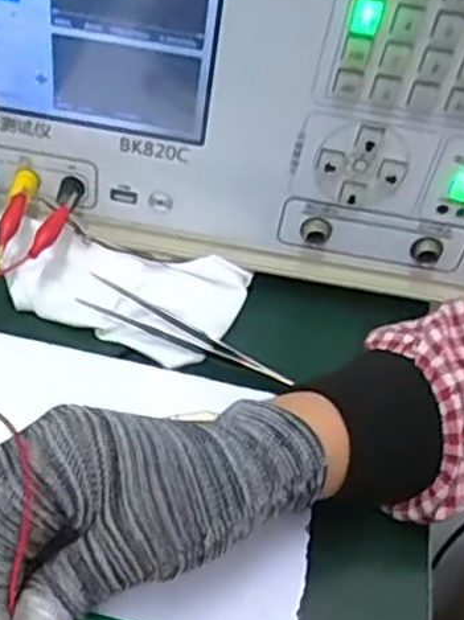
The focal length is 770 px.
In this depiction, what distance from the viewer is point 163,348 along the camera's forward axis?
40.7 centimetres

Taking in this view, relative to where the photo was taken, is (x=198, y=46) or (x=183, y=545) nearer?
(x=183, y=545)

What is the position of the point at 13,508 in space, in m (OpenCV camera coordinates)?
(-0.072, 0.065, 0.242)

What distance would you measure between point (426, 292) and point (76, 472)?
0.256m

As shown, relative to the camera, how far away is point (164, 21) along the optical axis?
0.371 metres

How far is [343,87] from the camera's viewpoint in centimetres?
37.1

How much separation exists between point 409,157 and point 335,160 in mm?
35

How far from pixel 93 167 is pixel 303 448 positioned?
0.208 m

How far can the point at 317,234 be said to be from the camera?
1.407 feet

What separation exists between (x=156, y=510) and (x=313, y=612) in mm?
179

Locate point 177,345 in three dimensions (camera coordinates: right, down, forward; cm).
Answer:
(-2.9, 2.0, 40.7)

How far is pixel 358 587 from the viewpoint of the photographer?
380 mm

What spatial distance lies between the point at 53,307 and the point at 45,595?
0.194m

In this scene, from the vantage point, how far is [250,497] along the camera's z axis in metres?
0.273

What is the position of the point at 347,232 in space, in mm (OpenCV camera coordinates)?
(60, -39, 431)

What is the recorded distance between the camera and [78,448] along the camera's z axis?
9.86 inches

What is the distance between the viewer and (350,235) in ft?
1.419

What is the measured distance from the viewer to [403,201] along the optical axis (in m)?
0.415

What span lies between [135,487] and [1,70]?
237 millimetres
